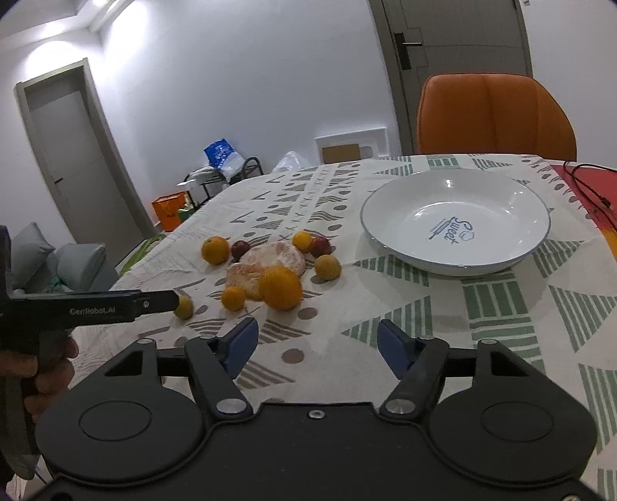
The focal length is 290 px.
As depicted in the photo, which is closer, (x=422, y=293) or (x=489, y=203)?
(x=422, y=293)

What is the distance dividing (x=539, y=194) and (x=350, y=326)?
327mm

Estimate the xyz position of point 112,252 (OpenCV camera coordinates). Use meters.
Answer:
(-1.957, -0.022, 2.256)

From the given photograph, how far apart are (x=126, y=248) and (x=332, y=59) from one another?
247.3 cm

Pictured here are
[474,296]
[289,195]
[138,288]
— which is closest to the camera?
[474,296]

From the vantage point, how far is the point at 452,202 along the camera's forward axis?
0.336 meters

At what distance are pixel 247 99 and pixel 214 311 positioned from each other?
1.868 meters

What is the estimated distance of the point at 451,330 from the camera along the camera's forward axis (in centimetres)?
20.0

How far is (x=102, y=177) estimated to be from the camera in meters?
2.104

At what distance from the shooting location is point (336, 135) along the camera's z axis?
168.9 cm

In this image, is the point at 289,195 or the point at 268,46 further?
the point at 268,46

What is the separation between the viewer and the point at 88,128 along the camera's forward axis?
1868 millimetres

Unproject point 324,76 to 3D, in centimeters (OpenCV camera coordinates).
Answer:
(4.8, -108.2, 150.9)

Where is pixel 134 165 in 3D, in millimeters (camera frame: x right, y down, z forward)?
(-1794, -879, 2317)

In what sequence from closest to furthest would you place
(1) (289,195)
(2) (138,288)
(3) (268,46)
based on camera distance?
(2) (138,288)
(1) (289,195)
(3) (268,46)

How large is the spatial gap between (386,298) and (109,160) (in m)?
2.921

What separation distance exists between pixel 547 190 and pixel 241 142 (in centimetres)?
200.3

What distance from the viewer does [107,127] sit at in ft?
6.460

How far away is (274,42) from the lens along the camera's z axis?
4.726ft

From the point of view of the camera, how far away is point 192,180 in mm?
1987

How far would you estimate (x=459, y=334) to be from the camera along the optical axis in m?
0.195

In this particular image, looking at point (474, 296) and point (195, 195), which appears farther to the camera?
point (195, 195)

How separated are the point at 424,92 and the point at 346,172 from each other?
365 mm
